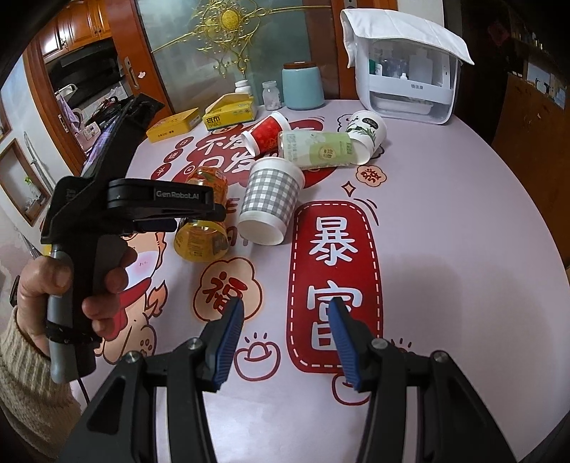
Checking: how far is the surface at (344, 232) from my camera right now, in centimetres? 25.3 centimetres, roughly.
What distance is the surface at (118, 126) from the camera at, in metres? It's 0.102 metres away.
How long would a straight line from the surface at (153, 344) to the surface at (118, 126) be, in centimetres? roughly 22.3 centimetres
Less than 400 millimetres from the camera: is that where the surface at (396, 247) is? Yes.
